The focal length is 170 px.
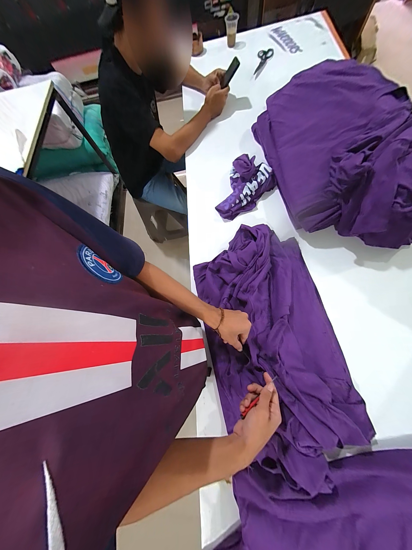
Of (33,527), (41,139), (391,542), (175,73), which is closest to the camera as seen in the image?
(33,527)

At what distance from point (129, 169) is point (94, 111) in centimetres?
134.2

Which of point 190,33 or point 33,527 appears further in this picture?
point 190,33

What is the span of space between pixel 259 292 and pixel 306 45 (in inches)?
45.02

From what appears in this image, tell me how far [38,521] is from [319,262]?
2.211ft

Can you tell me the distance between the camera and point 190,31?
114.2 centimetres

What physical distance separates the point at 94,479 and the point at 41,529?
37mm

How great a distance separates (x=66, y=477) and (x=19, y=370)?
90 mm

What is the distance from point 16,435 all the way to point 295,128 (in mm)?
854

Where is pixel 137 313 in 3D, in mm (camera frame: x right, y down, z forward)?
(-97, 54, 244)

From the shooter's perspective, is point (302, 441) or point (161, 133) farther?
point (161, 133)

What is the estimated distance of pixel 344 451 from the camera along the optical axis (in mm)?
420

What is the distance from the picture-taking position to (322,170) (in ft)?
1.692

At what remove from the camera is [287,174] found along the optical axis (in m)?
0.577

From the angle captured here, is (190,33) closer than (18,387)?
No

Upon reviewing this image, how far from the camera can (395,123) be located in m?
0.456

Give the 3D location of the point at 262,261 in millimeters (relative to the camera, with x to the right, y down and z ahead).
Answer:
(165, -39, 503)

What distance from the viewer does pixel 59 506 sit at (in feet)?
0.414

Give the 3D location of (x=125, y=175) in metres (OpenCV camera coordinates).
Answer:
(-0.482, -0.590, 1.034)

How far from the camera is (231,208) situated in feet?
2.043

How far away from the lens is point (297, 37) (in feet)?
2.617

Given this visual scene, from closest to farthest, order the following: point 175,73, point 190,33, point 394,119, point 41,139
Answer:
point 394,119 < point 175,73 < point 190,33 < point 41,139

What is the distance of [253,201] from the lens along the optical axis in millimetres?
637
